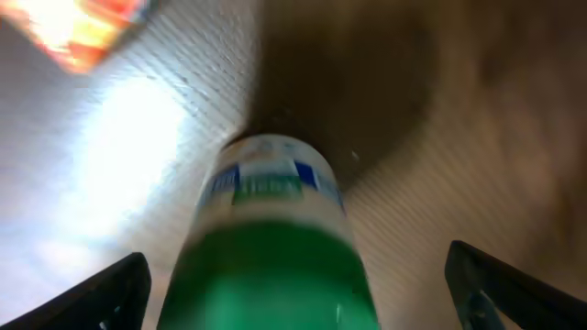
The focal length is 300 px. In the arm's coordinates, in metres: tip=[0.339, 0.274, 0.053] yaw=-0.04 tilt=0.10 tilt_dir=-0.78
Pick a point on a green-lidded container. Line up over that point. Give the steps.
Green-lidded container: pixel (270, 271)
Spot straight below the gripper: (281, 172)
Error right in the image ≈ -0.006 m
Error up in the image ≈ 0.020 m (measured parallel to the ground, though from here the point appears below the landing spot)
Image right, in the arm's axes = (cos(yaw), sin(yaw)) = (cos(-0.04), sin(-0.04)) = (0.999, -0.040)
Image up, in the arm's axes = (-sin(yaw), cos(yaw)) = (0.040, 0.999)
Move = error right * image right + error up * image up = -0.006 * (0.999, -0.040) + 0.020 * (0.040, 0.999) = (-0.005, 0.020) m
Target = tip + move = (0.339, 0.274) + (-0.005, 0.020) = (0.334, 0.294) m
Length of the move = sqrt((-0.005)^2 + 0.020^2) = 0.021 m
Lined up before moving (within 0.02 m)? 0.021 >= 0.02, so no
